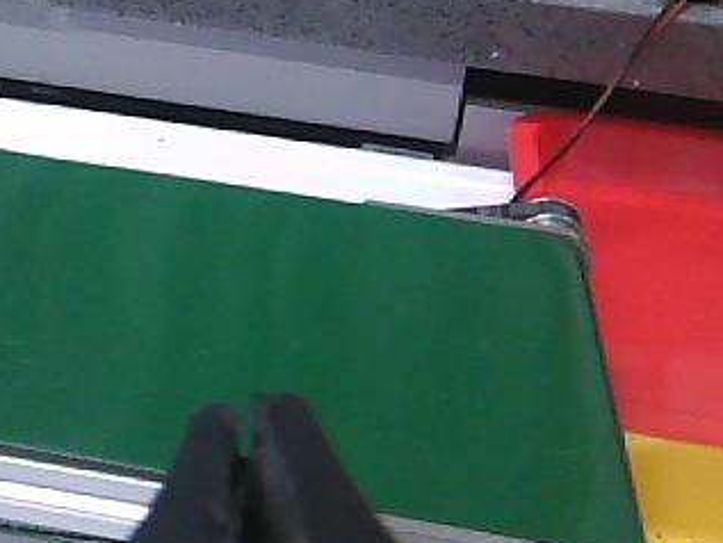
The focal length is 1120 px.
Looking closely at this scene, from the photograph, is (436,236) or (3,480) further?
(436,236)

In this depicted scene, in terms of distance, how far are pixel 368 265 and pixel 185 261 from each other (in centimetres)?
5.8

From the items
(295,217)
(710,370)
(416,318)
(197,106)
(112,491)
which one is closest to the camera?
(112,491)

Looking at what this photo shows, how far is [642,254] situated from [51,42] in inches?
12.55

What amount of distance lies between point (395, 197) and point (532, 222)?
159 millimetres

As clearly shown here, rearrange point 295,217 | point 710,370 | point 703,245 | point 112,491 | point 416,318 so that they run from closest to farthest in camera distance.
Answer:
1. point 112,491
2. point 416,318
3. point 295,217
4. point 710,370
5. point 703,245

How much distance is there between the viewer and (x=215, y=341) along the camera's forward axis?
316 mm

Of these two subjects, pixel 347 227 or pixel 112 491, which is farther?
pixel 347 227

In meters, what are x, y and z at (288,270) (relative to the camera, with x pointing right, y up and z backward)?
(-0.023, 0.000, -0.352)

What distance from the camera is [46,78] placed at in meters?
0.600

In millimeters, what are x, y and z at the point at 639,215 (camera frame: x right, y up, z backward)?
(134, 28, -566)

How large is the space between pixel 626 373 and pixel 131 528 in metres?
0.237

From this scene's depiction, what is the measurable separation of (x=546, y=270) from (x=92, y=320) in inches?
5.82

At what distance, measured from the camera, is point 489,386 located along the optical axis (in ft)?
1.040

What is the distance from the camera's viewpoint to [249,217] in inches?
14.80

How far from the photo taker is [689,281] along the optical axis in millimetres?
517

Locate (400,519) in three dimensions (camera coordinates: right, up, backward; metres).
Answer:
(0.008, -0.057, -0.269)

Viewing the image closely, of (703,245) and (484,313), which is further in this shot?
(703,245)

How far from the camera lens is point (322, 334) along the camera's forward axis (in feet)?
1.072

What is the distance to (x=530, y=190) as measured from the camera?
1.660ft

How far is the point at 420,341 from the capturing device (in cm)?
33.0

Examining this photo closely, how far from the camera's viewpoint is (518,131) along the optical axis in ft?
1.864

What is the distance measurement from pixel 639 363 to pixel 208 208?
185 mm
